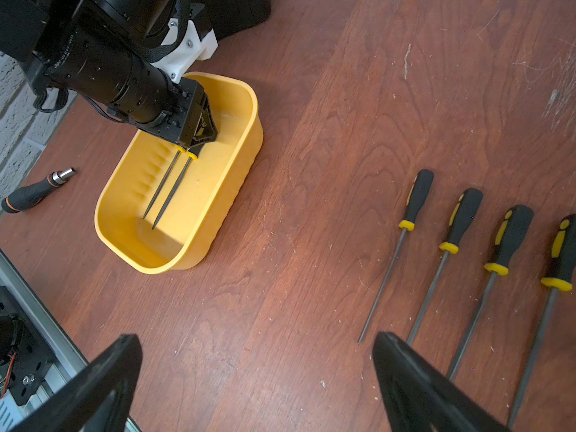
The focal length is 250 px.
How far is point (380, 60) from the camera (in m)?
0.323
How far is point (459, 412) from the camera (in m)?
0.063
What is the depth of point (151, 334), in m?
0.316
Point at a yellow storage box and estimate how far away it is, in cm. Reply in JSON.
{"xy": [242, 173], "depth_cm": 31.2}
